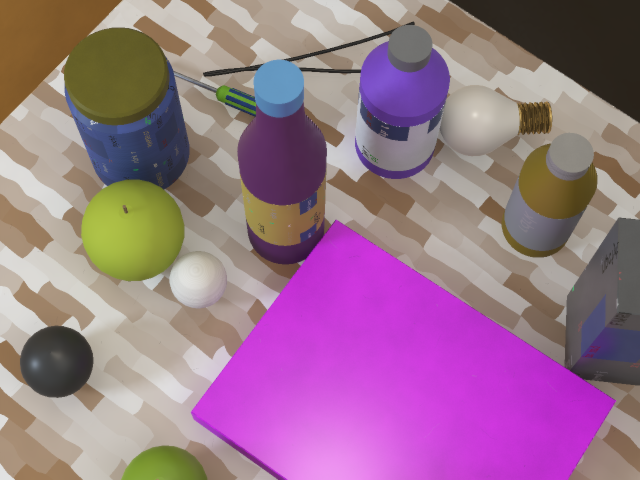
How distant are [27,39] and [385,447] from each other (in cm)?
69.5

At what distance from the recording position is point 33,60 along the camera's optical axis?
1.298 meters

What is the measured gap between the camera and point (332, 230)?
0.863 m

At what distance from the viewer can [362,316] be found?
0.838m

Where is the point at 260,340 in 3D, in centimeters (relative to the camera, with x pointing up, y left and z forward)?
(-7.3, 4.3, 83.0)

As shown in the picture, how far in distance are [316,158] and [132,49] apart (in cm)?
15.9

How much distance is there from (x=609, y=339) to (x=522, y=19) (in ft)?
2.287

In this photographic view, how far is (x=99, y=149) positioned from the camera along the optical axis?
826mm

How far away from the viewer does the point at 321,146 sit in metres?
0.752

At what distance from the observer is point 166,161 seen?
859 mm

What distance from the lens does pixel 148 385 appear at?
2.768ft

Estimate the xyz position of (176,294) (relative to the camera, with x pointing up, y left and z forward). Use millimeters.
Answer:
(-40, 106, 841)

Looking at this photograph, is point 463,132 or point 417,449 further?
point 463,132

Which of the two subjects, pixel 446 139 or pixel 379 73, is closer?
pixel 379 73

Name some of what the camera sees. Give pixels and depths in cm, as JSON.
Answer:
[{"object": "bottle", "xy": [550, 196], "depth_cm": 79.3}, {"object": "jar", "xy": [127, 107], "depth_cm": 77.9}]

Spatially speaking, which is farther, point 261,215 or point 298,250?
point 298,250

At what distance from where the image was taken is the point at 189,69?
94.2 centimetres

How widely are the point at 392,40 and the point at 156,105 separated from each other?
169 millimetres
